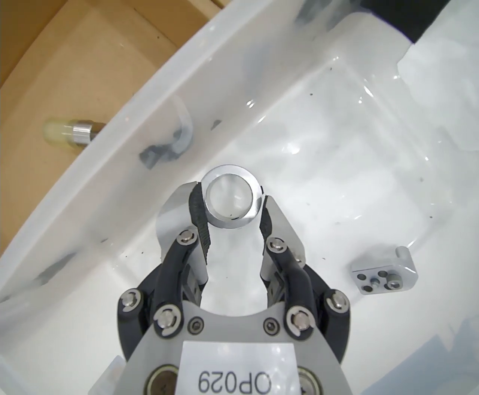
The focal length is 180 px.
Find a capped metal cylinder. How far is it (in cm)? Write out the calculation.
Pixel: (71, 131)
Opposite edges: (73, 146), (74, 119)
Size in the image = √((74 - 73)² + (146 - 119)²) = 27 px
True size ≈ 2.4 cm
Distance = focal length × true size / size in the image = 180 × 2.4 / 27 = 16.0 cm
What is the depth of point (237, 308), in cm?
15.5
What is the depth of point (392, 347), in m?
0.15
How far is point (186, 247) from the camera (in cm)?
8.6
